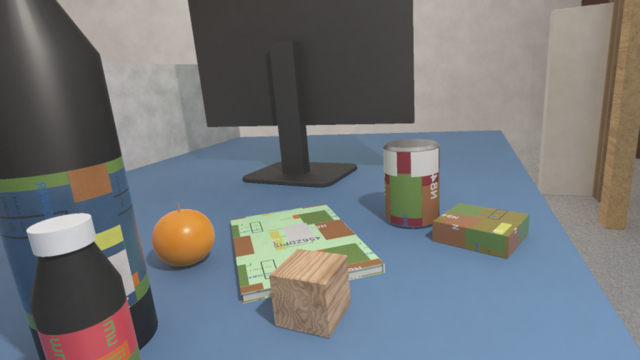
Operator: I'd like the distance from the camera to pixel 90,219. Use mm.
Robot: 212 millimeters, roughly.
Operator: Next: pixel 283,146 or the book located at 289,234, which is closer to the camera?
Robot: The book located at 289,234.
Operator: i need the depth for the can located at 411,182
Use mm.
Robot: Its depth is about 481 millimeters.
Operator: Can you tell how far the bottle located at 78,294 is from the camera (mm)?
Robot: Close to 201 millimeters.
